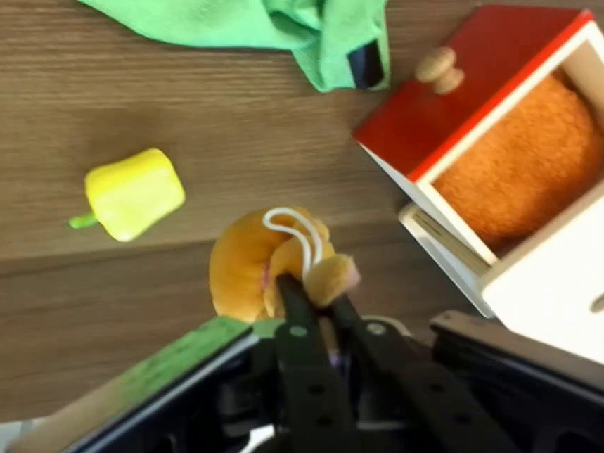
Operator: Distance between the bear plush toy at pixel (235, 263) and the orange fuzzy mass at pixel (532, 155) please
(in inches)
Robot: 9.0 in
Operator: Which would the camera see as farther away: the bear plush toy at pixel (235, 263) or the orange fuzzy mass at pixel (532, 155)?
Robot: The orange fuzzy mass
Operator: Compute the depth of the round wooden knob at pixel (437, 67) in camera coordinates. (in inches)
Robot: 11.9 in
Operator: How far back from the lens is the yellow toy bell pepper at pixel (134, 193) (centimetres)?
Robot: 32.6 cm
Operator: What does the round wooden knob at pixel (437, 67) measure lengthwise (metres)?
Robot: 0.028 m
